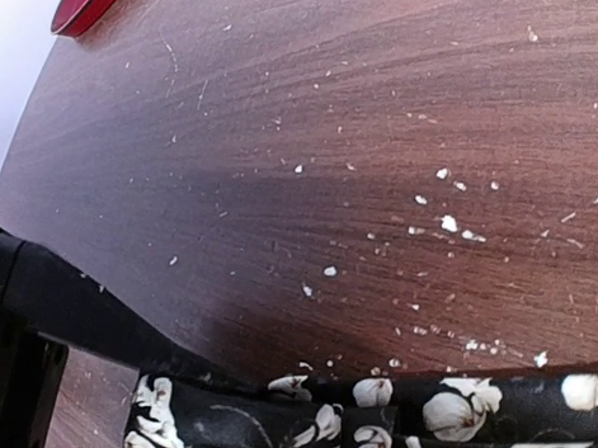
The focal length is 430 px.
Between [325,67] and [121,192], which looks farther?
[121,192]

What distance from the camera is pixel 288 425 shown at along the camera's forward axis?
0.278 feet

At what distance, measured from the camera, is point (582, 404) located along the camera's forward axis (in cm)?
7.4

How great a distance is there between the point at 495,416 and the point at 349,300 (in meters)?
0.056

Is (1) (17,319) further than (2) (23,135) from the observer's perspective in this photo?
No

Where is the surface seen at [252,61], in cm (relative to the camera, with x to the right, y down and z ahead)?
(-2.2, -7.8, 19.6)

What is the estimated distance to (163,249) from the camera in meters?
0.193

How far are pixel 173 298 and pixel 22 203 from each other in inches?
12.30

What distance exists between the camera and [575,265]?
0.297 feet

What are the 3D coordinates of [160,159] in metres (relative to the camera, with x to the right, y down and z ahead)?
(-0.073, -0.035, 0.219)

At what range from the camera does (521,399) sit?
0.084 m

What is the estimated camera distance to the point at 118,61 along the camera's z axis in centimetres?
31.8

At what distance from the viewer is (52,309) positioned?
97 mm

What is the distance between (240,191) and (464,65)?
9.7cm

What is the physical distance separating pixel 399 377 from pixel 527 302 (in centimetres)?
3.9

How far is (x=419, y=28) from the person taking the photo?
141 millimetres

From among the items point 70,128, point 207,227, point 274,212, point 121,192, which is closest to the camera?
point 274,212

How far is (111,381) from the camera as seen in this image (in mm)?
190

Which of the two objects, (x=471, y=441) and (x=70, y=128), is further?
(x=70, y=128)

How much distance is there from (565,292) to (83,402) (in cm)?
22.9

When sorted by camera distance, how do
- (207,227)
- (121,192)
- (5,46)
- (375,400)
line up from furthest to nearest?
(5,46) > (121,192) > (207,227) > (375,400)

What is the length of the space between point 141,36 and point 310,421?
31.4 centimetres

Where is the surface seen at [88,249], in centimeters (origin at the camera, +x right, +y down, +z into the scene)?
(-13.0, 1.5, 24.4)
